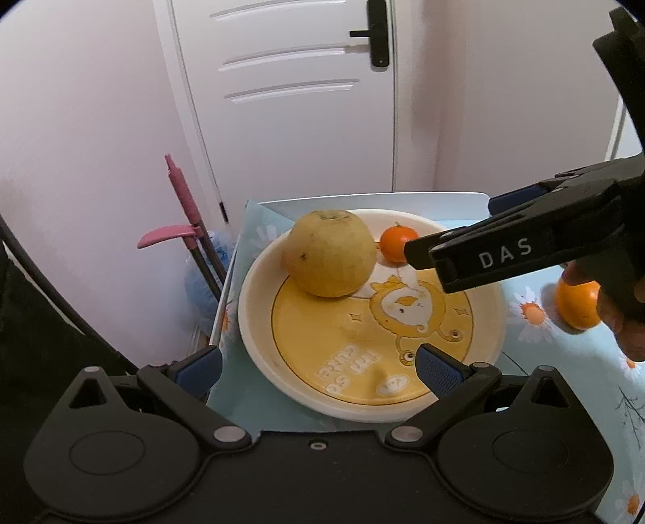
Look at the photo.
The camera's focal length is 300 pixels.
### Am I right that the large round yellow pear-like fruit is wider than 20 centimetres? Reply YES or NO.
NO

